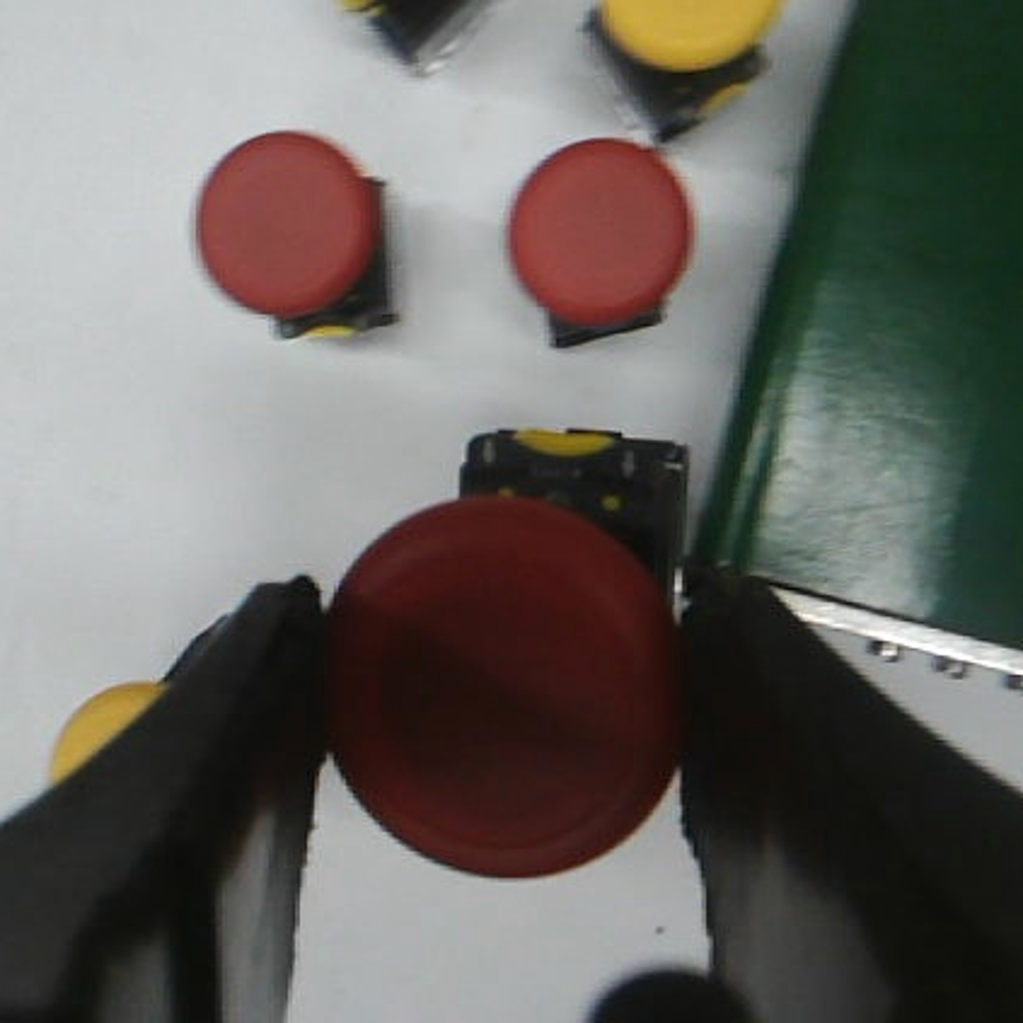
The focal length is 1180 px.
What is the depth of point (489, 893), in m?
0.314
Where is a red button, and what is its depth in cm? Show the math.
Position in the image: (501, 661)
Edge pixels: (504, 499), (504, 876)
Size in pixels = 876 - 499 = 377 px
True size ≈ 3.7 cm
Depth = focal length * true size / size in pixels = 1180 * 3.7 / 377 = 11.6 cm
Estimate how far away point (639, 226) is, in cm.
24.1
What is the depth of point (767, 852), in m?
0.097
